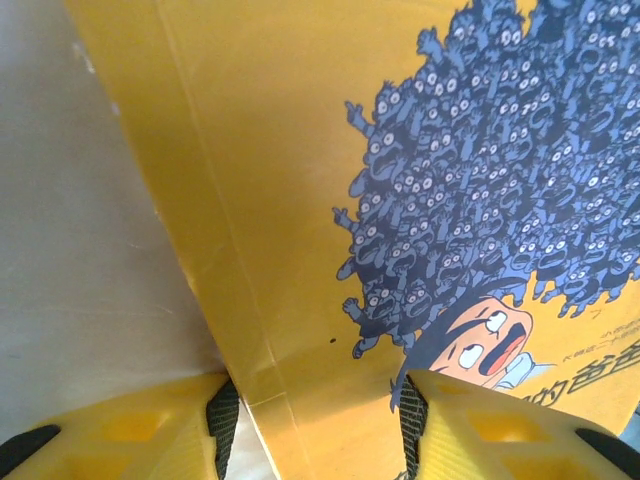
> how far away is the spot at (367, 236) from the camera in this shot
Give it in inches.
2.8 in
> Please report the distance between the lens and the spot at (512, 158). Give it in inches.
2.9 in
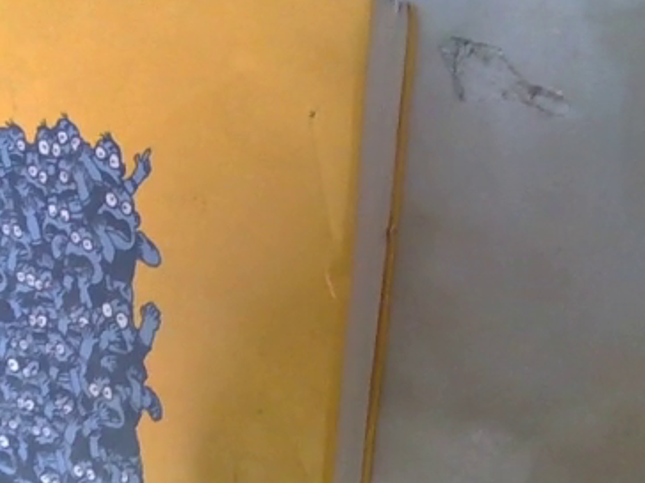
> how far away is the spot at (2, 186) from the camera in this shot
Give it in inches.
4.0 in
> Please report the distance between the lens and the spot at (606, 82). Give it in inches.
3.2 in
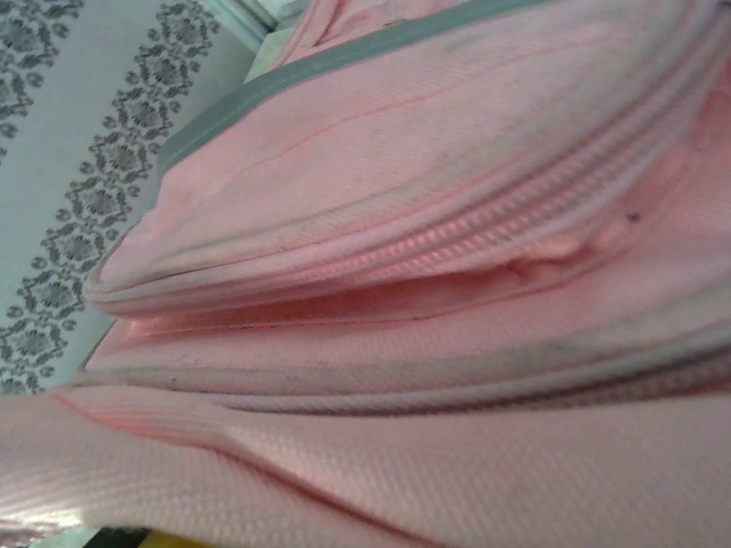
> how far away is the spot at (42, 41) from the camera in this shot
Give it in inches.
18.2 in
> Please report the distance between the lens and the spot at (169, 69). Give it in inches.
21.8 in
